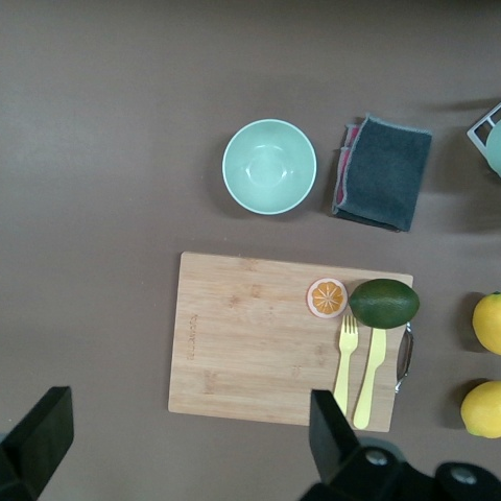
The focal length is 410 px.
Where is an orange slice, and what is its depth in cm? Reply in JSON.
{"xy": [327, 294], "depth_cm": 57.1}
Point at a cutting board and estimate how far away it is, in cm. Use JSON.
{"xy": [253, 352], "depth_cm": 58.6}
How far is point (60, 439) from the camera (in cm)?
13.9
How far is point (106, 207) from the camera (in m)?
0.58
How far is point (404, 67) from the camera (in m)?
0.56
